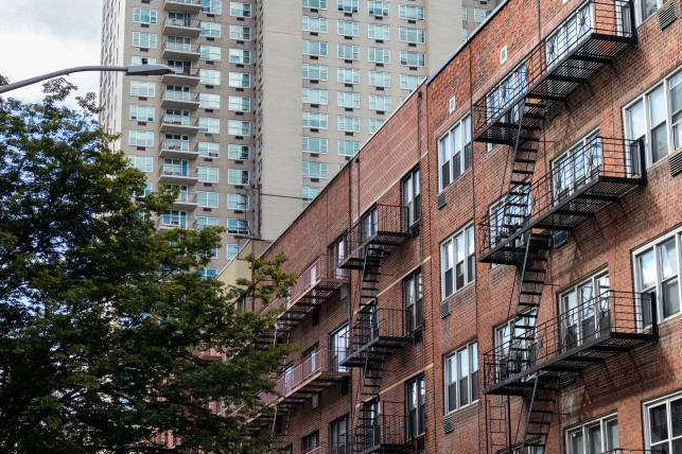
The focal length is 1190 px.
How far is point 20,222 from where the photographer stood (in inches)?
1355

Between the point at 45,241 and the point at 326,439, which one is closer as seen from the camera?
the point at 45,241

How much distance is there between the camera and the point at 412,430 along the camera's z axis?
129ft

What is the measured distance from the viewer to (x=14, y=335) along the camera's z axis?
32.8 m

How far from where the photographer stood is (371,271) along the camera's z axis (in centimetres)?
4412

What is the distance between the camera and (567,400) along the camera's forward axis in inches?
1148

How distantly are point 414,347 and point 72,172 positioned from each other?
12649mm

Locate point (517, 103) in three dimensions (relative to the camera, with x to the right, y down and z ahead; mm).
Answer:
(4637, -3254, 31388)

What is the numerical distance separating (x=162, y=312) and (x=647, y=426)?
15625 millimetres

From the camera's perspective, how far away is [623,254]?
2753 cm

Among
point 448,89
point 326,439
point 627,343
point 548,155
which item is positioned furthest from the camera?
point 326,439

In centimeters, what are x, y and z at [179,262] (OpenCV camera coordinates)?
(-513, 113, 3803)

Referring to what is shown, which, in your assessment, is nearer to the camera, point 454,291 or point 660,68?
point 660,68

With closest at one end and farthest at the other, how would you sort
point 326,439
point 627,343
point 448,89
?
point 627,343 < point 448,89 < point 326,439

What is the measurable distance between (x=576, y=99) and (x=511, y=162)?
11.2ft

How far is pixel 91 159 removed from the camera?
3628 cm

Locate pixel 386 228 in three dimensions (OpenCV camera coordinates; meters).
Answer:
(1.65, 0.06, 43.15)

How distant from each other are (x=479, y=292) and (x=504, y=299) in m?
1.85

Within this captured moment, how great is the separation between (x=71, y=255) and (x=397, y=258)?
12039 millimetres

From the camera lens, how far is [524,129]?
3275 centimetres

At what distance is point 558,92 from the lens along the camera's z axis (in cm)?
3112

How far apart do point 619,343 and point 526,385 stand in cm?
443

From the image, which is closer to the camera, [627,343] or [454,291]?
[627,343]
